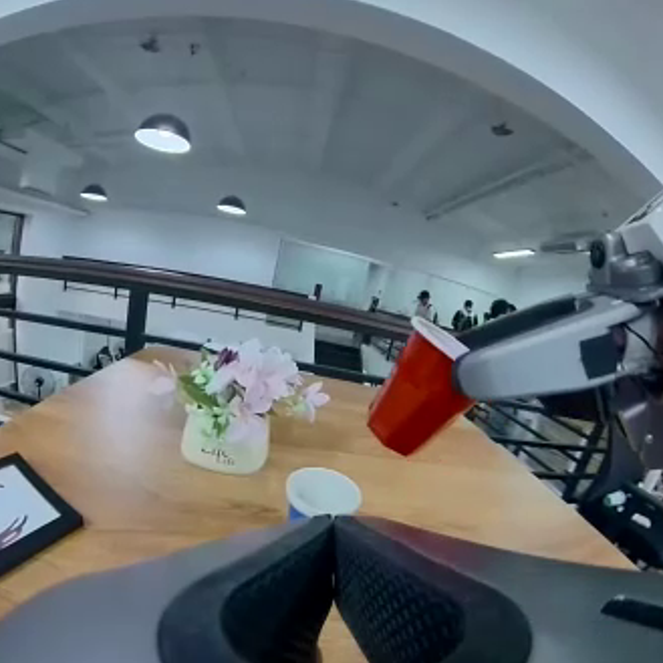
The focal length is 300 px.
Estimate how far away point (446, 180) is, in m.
4.207
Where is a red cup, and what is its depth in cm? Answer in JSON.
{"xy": [418, 389], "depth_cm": 17.5}
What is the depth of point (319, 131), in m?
3.643
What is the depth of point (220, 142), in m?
4.000
